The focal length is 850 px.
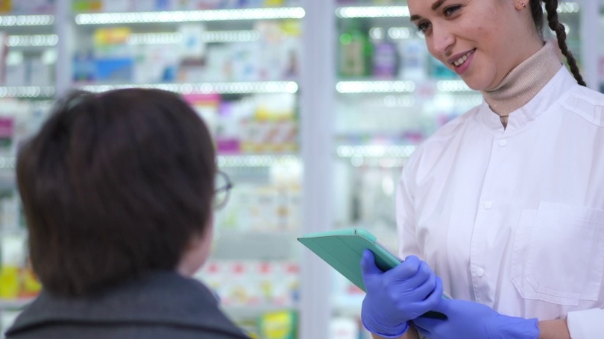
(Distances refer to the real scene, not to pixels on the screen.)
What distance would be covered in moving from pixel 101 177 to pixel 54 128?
0.10 metres

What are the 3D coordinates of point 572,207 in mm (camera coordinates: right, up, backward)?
(509, -72, -1608)

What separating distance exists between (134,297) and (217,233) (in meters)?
3.58

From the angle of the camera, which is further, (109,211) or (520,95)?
(520,95)

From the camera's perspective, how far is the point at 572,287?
160cm

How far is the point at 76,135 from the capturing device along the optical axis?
1.02 metres

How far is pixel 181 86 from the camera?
461 centimetres

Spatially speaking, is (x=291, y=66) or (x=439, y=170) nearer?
(x=439, y=170)

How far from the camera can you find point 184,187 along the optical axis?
103 cm

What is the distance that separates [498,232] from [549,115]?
0.27 meters

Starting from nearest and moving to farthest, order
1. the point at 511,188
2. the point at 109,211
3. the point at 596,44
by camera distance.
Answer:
the point at 109,211, the point at 511,188, the point at 596,44

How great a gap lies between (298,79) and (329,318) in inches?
49.1

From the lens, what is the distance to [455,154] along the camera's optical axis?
1.88 meters

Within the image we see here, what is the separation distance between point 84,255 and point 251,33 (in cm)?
386

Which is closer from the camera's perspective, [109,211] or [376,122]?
[109,211]

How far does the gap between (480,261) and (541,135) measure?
0.94 ft

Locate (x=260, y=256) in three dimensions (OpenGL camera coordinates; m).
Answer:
(-0.23, -0.47, -4.63)

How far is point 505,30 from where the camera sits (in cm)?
172

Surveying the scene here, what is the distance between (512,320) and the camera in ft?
5.15

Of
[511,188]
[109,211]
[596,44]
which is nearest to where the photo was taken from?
[109,211]

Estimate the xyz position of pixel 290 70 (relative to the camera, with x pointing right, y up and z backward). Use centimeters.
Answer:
(-6, 52, -449)

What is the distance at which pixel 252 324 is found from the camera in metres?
4.61

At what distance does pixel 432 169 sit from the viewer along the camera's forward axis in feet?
6.25
